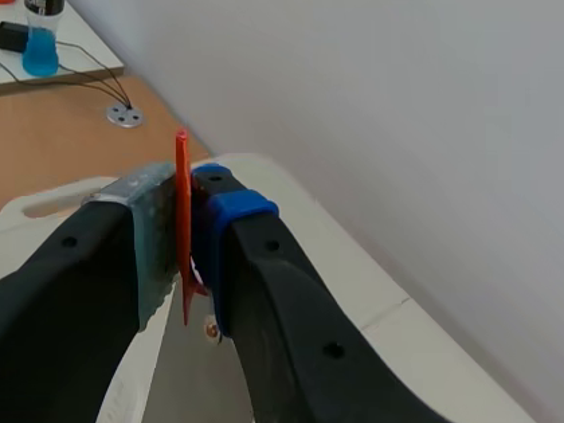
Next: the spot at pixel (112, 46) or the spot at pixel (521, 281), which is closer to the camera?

the spot at pixel (521, 281)

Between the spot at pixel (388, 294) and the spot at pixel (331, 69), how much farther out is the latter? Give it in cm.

about 15.4 cm

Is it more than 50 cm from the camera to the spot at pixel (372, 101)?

yes

